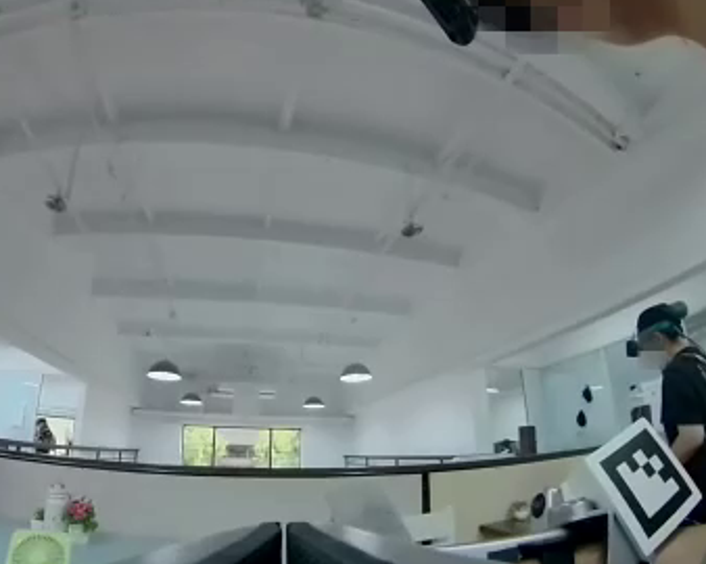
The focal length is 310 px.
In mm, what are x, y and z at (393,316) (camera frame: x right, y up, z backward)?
(728, -594, -5714)

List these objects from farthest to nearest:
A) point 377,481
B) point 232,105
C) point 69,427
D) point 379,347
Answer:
point 379,347, point 69,427, point 232,105, point 377,481

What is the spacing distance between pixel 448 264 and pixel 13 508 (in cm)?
500.1

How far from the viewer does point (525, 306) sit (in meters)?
3.73

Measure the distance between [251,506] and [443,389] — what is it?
15.086ft

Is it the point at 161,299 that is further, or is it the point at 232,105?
the point at 161,299

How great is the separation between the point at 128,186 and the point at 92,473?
3225mm

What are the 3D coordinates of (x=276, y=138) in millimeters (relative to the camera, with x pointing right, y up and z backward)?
(-598, 1244, -2674)

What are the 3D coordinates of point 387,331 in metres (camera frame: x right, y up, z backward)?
(0.694, -0.948, -6.317)

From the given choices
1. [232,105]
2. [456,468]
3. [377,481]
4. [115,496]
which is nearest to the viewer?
[115,496]

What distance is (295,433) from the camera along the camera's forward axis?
604.3 centimetres

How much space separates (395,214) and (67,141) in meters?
3.43

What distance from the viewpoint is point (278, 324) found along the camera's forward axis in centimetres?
566.8

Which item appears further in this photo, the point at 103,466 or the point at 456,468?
the point at 456,468

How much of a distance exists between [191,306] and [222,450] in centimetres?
320.0

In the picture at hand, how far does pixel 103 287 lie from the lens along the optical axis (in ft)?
13.21

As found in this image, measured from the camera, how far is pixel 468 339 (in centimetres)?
452.7

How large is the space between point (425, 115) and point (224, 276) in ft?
11.15

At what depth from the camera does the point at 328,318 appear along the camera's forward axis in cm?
563.5

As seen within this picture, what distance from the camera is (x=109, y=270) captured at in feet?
12.92

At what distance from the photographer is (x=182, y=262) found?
4.15m

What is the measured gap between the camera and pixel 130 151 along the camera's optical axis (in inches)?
102.24

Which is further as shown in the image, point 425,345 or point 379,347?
point 379,347
